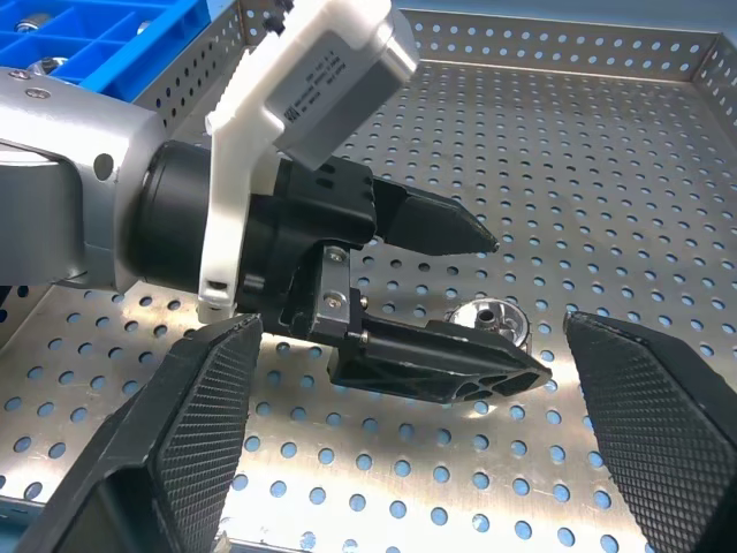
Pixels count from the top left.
1. From where this photo was taken, how far away is the point at <232, 61>?
Estimated at 42.1 cm.
2. Which one is farther, camera-wise: the point at <674, 75> or the point at <374, 383>?
The point at <674, 75> is farther.
3. Estimate the true distance between the point at <510, 219> and the point at <207, 177>.
Roughly 19.8 cm in a straight line.
